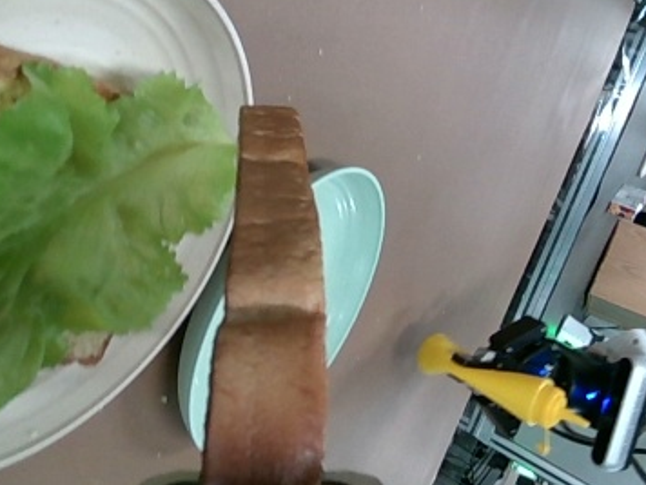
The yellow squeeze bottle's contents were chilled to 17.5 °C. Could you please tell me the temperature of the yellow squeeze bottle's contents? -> 17.5 °C
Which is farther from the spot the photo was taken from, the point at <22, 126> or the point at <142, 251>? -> Between the point at <22, 126> and the point at <142, 251>, the object deeper in the scene is the point at <142, 251>.
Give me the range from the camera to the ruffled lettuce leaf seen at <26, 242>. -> The ruffled lettuce leaf seen at <26, 242> appears at a camera distance of 21.7 cm.
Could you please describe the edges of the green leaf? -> The leaf has ruffled, jagged edges.
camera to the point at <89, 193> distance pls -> The camera sees the point at <89, 193> at a depth of 22.7 cm.
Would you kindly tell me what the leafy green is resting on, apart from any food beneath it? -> It is on the large, round, off-white plate.
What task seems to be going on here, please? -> Making a sandwich
